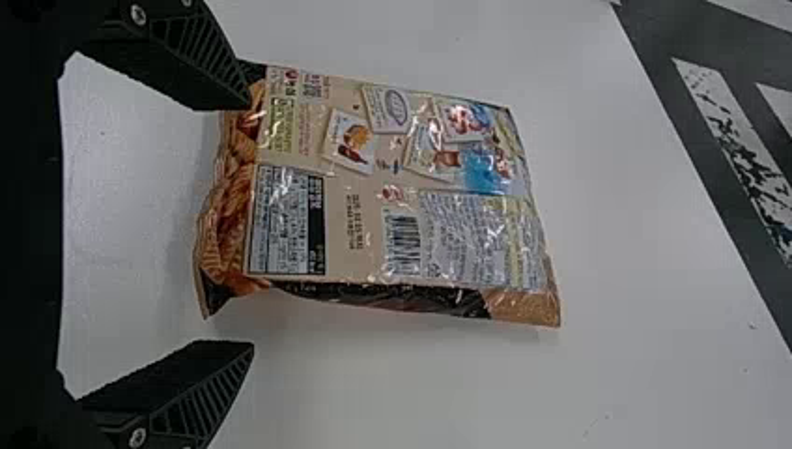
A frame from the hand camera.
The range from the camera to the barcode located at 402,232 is 22.1 centimeters.
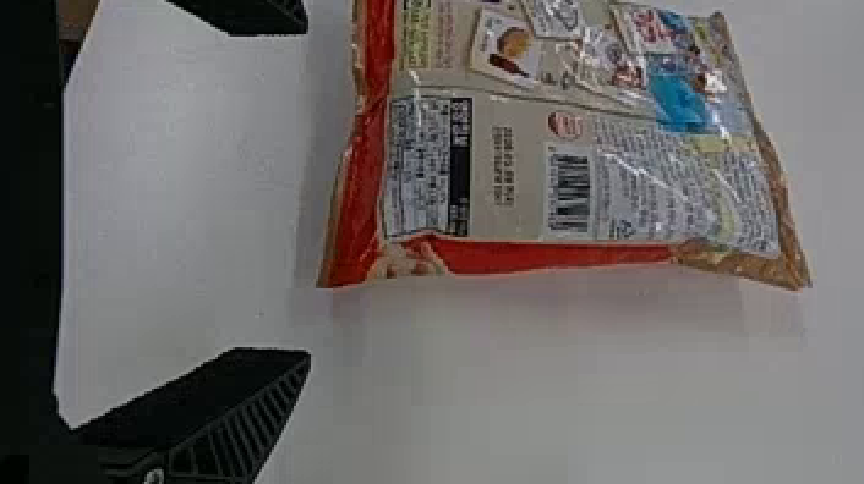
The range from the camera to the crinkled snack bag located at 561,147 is 22.3 centimeters.
